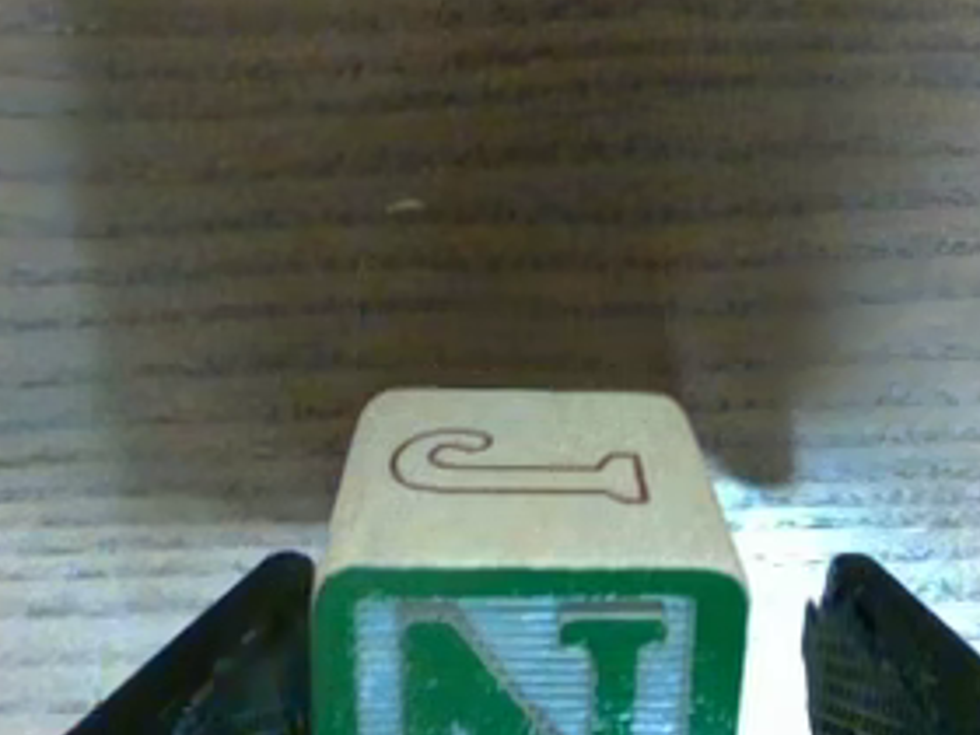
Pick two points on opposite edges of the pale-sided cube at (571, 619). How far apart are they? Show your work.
Actual size ≈ 2.9 cm
Endpoints: (316, 619), (743, 619)
Size in pixels = 743 - 316 = 427 px
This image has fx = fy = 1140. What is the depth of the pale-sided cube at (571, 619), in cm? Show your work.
Distance from the camera = focal length * actual size / size in pixels = 1140 * 2.9 / 427 = 7.7 cm
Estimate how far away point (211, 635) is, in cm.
7.6
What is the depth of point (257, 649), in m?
0.077
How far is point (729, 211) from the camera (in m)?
0.101
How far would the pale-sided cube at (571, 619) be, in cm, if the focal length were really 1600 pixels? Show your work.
Distance from the camera = focal length * actual size / size in pixels = 1600 * 2.9 / 427 = 10.9 cm
